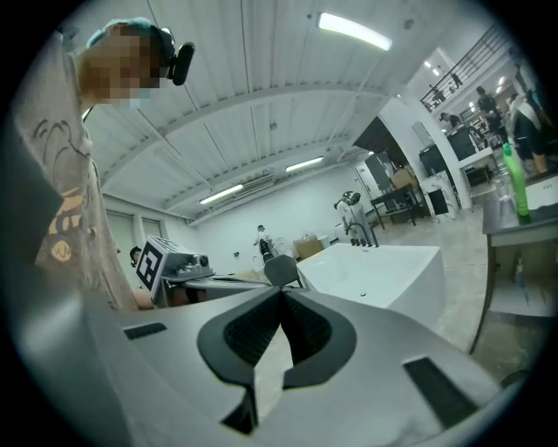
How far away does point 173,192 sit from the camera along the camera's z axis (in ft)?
8.742

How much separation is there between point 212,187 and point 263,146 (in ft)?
5.026

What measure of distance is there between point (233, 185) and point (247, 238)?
1770mm

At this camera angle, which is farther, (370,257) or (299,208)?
(299,208)

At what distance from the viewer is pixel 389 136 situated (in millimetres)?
2862

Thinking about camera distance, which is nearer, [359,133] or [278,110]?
[278,110]

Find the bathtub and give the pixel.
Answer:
(384, 271)

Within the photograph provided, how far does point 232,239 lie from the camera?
417.3cm

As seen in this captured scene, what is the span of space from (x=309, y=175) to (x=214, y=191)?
10.387ft

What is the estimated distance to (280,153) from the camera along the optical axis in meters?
3.122

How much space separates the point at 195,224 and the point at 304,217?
12.301 feet

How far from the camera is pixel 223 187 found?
3222mm

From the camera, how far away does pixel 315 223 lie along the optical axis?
4353mm

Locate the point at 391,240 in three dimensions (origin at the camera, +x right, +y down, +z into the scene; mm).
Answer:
(2306, 398, 2211)

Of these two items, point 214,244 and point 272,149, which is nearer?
point 272,149

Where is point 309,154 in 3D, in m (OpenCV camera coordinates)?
(0.874, -1.933, 3.510)

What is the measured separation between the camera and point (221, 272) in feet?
13.127

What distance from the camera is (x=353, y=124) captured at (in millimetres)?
2887
